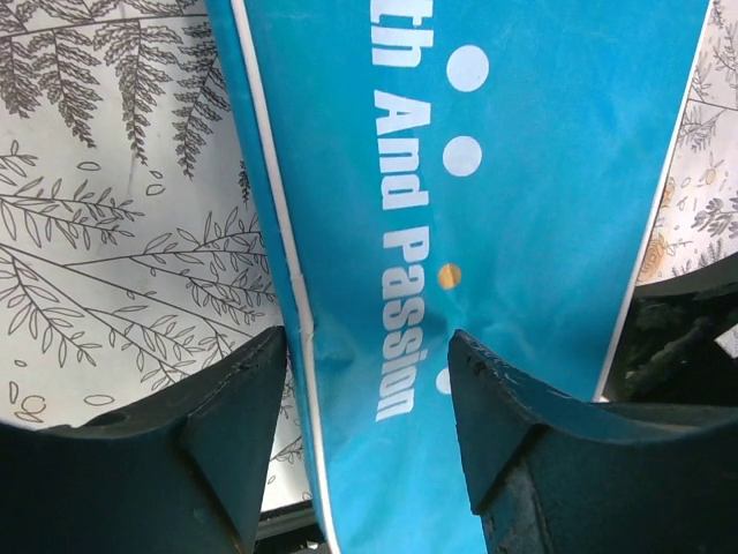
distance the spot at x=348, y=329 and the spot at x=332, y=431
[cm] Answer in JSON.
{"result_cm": 3.7}

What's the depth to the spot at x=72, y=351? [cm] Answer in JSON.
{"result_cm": 13.0}

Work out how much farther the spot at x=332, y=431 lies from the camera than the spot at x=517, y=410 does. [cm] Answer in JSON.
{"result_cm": 6.6}

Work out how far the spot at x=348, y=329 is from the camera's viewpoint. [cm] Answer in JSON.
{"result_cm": 13.6}

